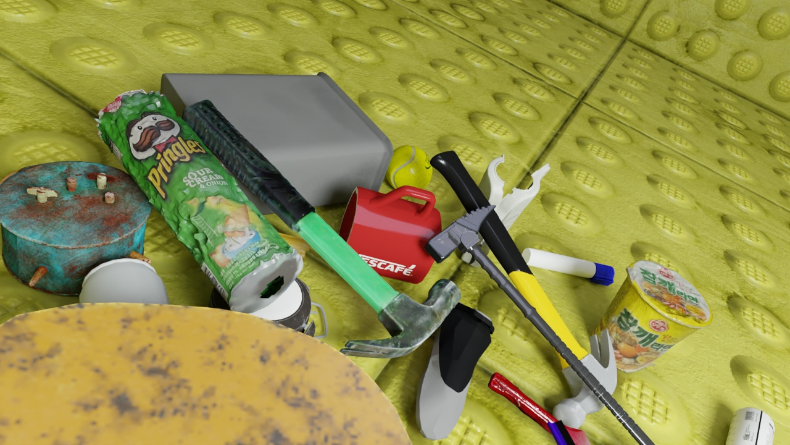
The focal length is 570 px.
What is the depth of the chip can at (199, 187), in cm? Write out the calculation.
Opposite edges: (114, 98), (279, 296)
Real size across the line of sight ≈ 22.5 cm
Size in pixels = √((279 − 114)² + (296 − 98)²) = 258 px
Distance = focal length × real size ÷ size in pixels = 570 × 22.5 ÷ 258 = 49.7 cm
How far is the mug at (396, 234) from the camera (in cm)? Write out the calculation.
Opposite edges: (339, 229), (441, 229)
Real size across the line of sight ≈ 11.2 cm
Size in pixels = 441 − 339 = 102 px
Distance = focal length × real size ÷ size in pixels = 570 × 11.2 ÷ 102 = 62.6 cm
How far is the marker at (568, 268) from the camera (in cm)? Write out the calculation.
Opposite edges: (522, 256), (613, 277)
Real size across the line of sight ≈ 12.8 cm
Size in pixels = √((613 − 522)² + (277 − 256)²) = 93 px
Distance = focal length × real size ÷ size in pixels = 570 × 12.8 ÷ 93 = 78.5 cm
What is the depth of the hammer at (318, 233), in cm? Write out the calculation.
Opposite edges: (182, 113), (450, 312)
Real size across the line of sight ≈ 31.8 cm
Size in pixels = √((450 − 182)² + (312 − 113)²) = 334 px
Distance = focal length × real size ÷ size in pixels = 570 × 31.8 ÷ 334 = 54.3 cm
